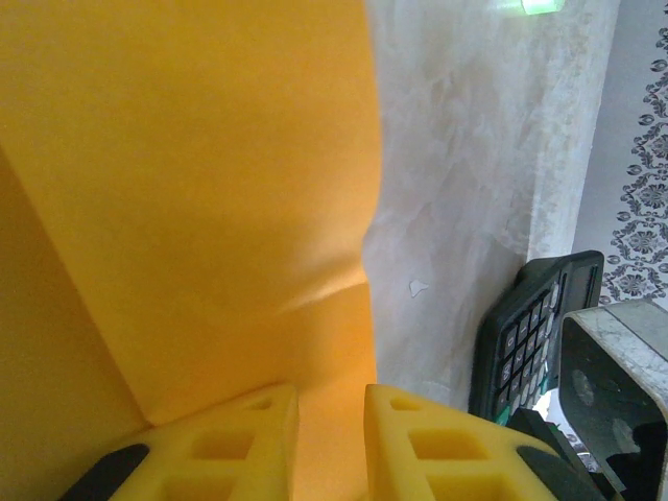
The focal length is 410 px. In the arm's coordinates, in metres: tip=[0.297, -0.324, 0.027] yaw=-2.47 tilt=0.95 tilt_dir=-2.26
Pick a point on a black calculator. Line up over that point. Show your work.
Black calculator: pixel (526, 334)
Spot straight below the gripper: (297, 388)
Error right in the picture ~ 0.188 m
Error up in the picture ~ -0.058 m (measured in the arm's xy plane; from this camera angle, the point appears above the landing spot)
Picture right, in the arm's axes = (cos(yaw), sin(yaw)) = (cos(-2.47), sin(-2.47)) = (-0.783, -0.622)
Picture up, in the arm's axes = (-sin(yaw), cos(yaw)) = (0.622, -0.783)
Move = error right * picture right + error up * picture up = 0.188 * (-0.783, -0.622) + (-0.058) * (0.622, -0.783) = (-0.183, -0.072) m
Goal = tip + move = (0.297, -0.324) + (-0.183, -0.072) = (0.114, -0.396) m
Length of the move = sqrt((-0.183)**2 + (-0.072)**2) = 0.197 m
Lined up before the move (within 0.02 m)? 0.197 >= 0.02, so no
